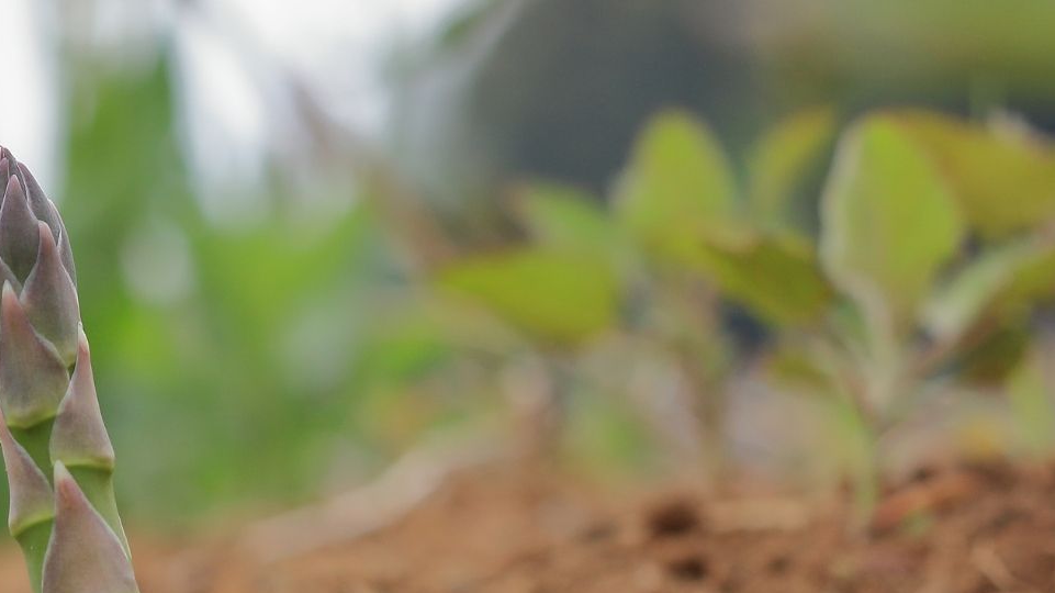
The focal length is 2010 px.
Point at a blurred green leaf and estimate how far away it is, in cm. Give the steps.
Position in the image: (886, 216)
Endpoints: (875, 116), (899, 309)
Span in the image = sqrt((899 - 875)**2 + (309 - 116)**2) = 194 px
True span ~ 5.1 cm
Depth = focal length * true span / span in the image = 2010 * 5.1 / 194 = 52.8 cm
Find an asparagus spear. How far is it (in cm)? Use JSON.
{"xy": [69, 521], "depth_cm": 37.1}
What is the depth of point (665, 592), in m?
0.585
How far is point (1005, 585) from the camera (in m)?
0.519
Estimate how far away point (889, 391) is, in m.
0.557
